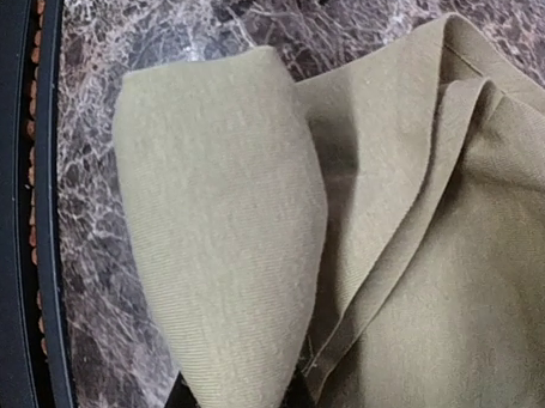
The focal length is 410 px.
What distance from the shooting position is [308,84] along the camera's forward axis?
0.105 metres

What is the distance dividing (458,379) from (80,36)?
0.163 metres

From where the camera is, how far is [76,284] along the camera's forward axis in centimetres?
12.0

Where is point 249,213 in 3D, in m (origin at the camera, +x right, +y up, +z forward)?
(-0.004, -0.002, 0.068)

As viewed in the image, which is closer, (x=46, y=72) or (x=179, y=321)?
(x=179, y=321)

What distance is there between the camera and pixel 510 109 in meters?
0.087

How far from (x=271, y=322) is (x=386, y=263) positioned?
3.7cm

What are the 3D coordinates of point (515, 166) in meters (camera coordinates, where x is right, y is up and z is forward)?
(0.058, 0.008, 0.086)

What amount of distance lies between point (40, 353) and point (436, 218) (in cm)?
13.3

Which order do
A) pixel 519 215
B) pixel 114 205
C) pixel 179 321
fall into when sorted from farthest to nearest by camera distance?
pixel 114 205 → pixel 519 215 → pixel 179 321

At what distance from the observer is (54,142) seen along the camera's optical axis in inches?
5.00

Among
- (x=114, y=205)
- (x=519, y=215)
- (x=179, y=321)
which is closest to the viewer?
(x=179, y=321)

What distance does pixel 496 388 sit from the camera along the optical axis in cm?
8.9

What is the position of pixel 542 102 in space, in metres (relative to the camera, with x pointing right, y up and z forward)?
(0.074, 0.026, 0.094)

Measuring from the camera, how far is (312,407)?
0.244ft

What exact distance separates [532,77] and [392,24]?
0.046m

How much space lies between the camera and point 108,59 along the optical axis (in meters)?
0.127

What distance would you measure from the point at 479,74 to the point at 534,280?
55 mm

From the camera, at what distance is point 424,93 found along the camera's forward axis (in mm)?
89

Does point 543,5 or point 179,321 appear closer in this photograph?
point 179,321

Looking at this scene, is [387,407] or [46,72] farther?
[46,72]

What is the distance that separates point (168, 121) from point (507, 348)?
9.6 centimetres

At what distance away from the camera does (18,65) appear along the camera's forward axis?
0.443ft
